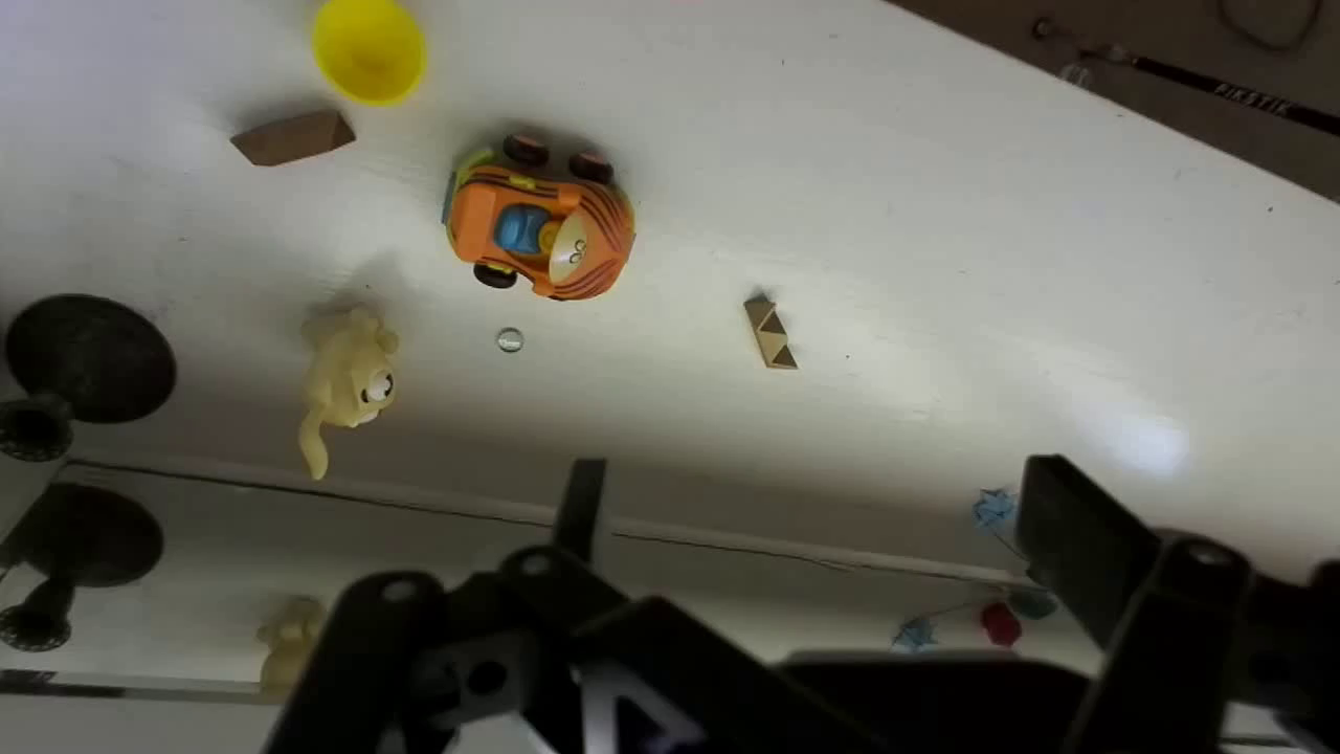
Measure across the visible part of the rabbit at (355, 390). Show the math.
True size ≈ 5.6 cm
Edges: (304, 388), (394, 393)
Apparent size = √((394 − 304)² + (393 − 388)²) = 90 px
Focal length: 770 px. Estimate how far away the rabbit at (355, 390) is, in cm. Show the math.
Depth = focal length × true size / apparent size = 770 × 5.6 / 90 = 47.9 cm
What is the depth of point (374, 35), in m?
0.473
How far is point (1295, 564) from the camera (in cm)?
103.2
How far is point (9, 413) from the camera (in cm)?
44.0
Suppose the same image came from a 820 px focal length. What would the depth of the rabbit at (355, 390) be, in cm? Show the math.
Depth = focal length × true size / apparent size = 820 × 5.6 / 90 = 51.0 cm
